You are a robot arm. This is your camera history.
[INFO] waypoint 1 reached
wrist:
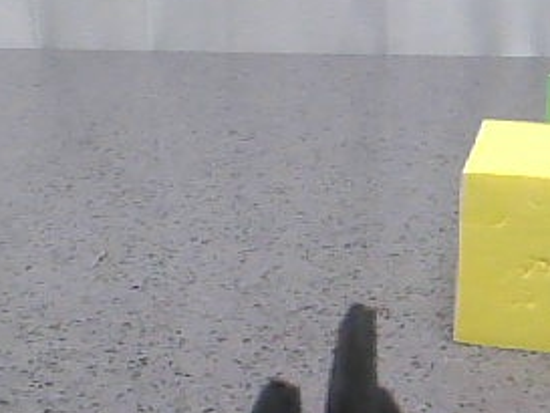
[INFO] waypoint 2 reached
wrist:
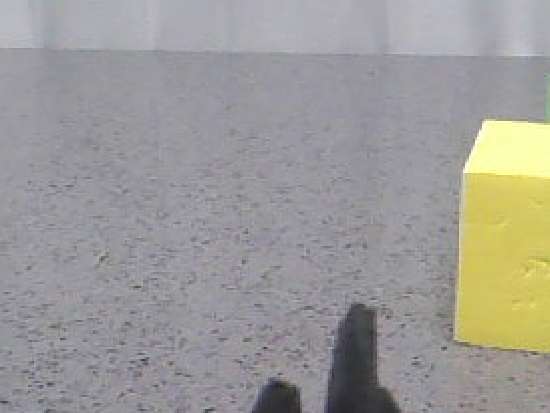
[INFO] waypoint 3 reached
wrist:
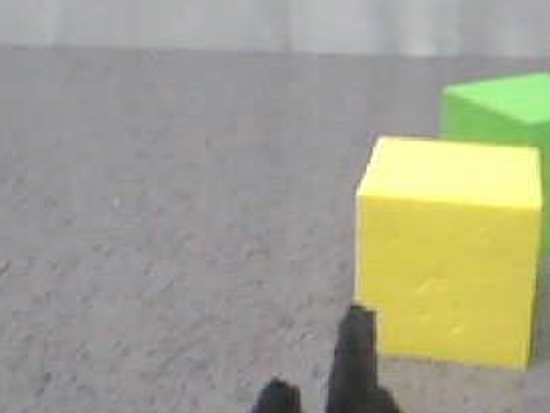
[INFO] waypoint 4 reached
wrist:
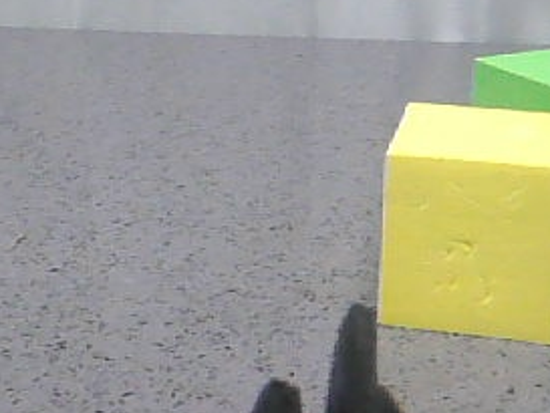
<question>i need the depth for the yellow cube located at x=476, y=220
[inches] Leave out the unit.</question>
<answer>12.1</answer>
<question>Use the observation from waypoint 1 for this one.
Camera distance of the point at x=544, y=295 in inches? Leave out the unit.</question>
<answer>12.3</answer>
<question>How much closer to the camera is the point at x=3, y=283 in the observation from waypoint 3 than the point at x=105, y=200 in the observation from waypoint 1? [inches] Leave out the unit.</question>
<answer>2.8</answer>
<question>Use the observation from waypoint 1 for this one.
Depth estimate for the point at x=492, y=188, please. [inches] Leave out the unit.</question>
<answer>12.0</answer>
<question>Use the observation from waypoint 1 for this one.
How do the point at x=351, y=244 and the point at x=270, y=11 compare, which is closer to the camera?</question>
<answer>point at x=351, y=244</answer>
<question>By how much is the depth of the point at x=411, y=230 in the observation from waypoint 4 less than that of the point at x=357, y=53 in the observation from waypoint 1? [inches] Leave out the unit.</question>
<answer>17.7</answer>
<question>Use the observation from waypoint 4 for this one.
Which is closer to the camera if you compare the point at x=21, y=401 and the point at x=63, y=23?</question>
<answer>point at x=21, y=401</answer>
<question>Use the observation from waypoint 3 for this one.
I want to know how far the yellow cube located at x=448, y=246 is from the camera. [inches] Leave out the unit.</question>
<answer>12.6</answer>
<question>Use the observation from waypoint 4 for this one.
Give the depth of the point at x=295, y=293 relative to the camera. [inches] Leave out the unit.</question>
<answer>13.9</answer>
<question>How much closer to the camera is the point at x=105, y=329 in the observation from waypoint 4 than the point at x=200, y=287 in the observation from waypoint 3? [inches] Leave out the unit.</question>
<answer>2.4</answer>
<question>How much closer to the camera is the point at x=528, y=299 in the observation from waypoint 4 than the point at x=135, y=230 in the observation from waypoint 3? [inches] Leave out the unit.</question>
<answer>5.2</answer>
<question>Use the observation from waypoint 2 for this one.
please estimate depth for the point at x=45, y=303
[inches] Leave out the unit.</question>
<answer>14.5</answer>
